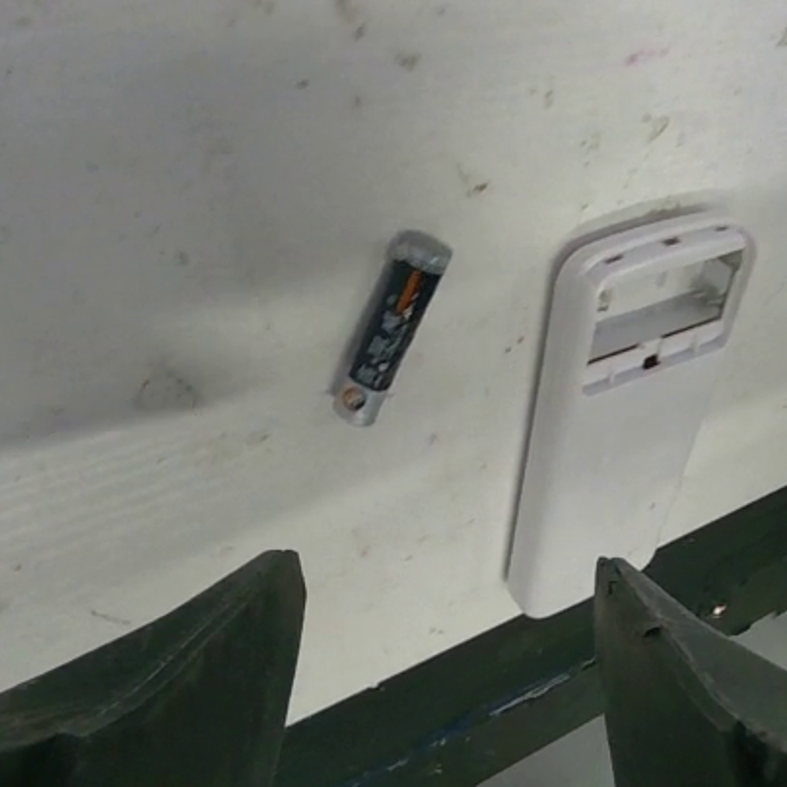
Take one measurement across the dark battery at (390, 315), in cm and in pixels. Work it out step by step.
Actual size ≈ 4.2 cm
Endpoints: (343, 417), (428, 235)
Size in the image = √((428 − 343)² + (417 − 235)²) = 201 px
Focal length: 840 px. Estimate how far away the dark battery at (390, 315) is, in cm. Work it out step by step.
Depth = focal length × actual size ÷ size in the image = 840 × 4.2 ÷ 201 = 17.6 cm
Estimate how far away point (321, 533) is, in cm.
21.5
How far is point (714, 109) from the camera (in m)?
0.188
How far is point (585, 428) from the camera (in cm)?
21.7
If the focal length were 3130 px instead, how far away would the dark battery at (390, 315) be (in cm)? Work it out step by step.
Depth = focal length × actual size ÷ size in the image = 3130 × 4.2 ÷ 201 = 65.4 cm
